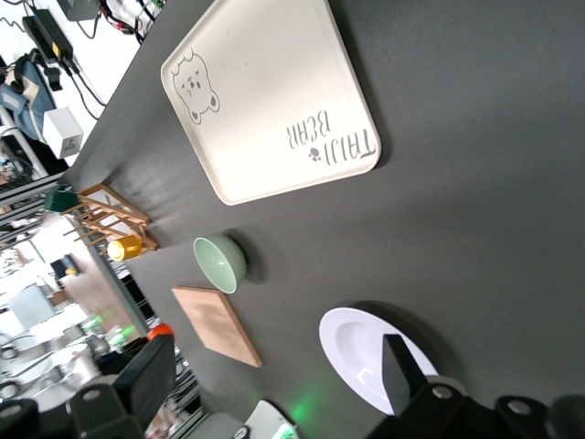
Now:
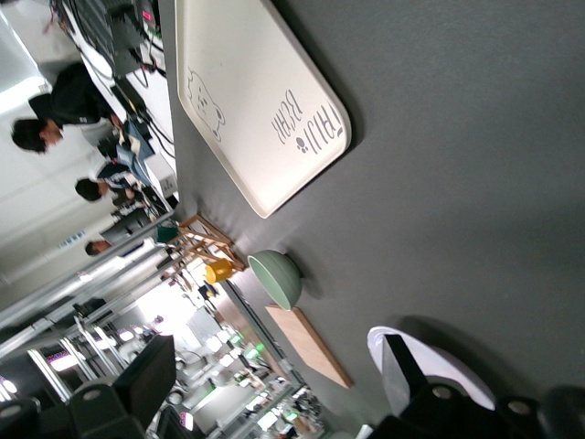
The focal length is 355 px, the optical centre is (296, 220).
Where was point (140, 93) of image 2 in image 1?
[70, 39]
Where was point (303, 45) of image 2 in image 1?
[359, 85]
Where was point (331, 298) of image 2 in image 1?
[276, 284]
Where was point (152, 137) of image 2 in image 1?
[62, 89]
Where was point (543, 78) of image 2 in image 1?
[534, 167]
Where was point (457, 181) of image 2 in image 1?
[453, 211]
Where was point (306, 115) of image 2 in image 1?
[334, 134]
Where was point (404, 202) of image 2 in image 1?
[401, 217]
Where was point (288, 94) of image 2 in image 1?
[322, 113]
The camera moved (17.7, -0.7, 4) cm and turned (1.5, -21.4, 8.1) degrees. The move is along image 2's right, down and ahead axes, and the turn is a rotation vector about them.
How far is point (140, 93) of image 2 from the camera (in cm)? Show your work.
Same point in image 1: (70, 39)
Lens distortion: small
Without the rotation = (70, 39) rotated by (-1.5, 21.4, -8.1) degrees = (210, 96)
Parallax in x = 210 - 140 = 70 px
Pixels from centre = 210 - 296 = -86 px
Depth = (focal length * move right - pixels from centre * move ahead) / parallax = (355 * 17.7 - (-86) * 4) / 70 = (6283.5 - (-344)) / 70 = 6627.5 / 70 = 94.7 cm
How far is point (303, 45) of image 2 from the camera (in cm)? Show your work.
Same point in image 1: (359, 85)
Lens distortion: small
Without the rotation = (359, 85) rotated by (-1.5, 21.4, -8.1) degrees = (488, 59)
Parallax in x = 488 - 303 = 185 px
Pixels from centre = 488 - 296 = 192 px
Depth = (focal length * move right - pixels from centre * move ahead) / parallax = (355 * 17.7 - 192 * 4) / 185 = (6283.5 - 768) / 185 = 5515.5 / 185 = 29.8 cm
